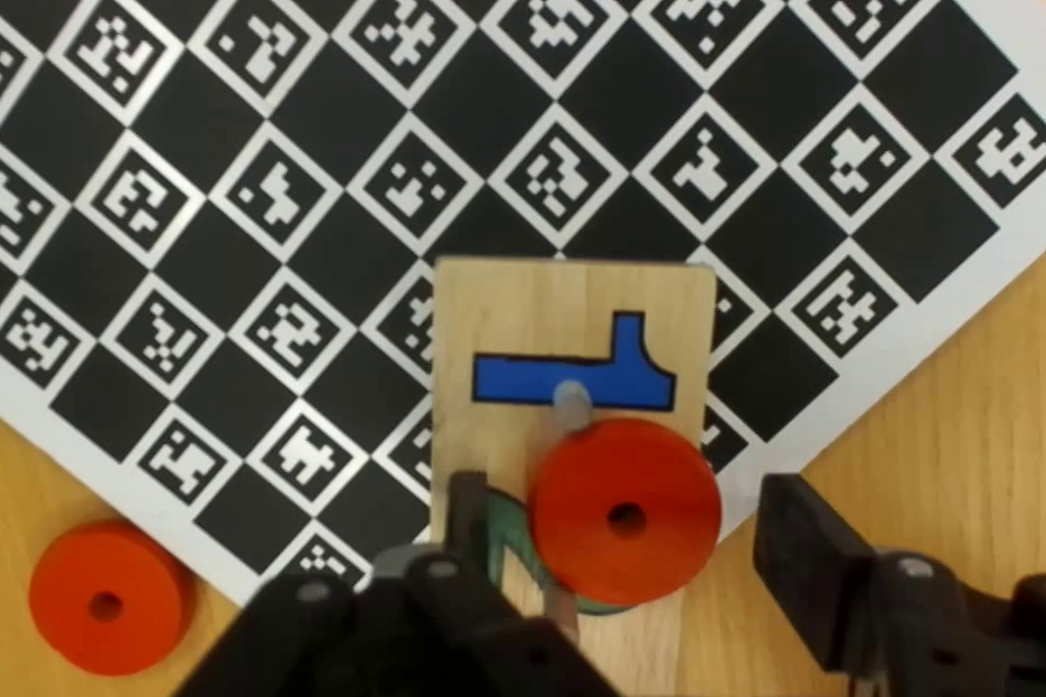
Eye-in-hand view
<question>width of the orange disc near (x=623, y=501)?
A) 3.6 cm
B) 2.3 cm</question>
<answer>A) 3.6 cm</answer>
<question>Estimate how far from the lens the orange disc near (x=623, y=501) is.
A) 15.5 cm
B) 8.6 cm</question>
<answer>A) 15.5 cm</answer>
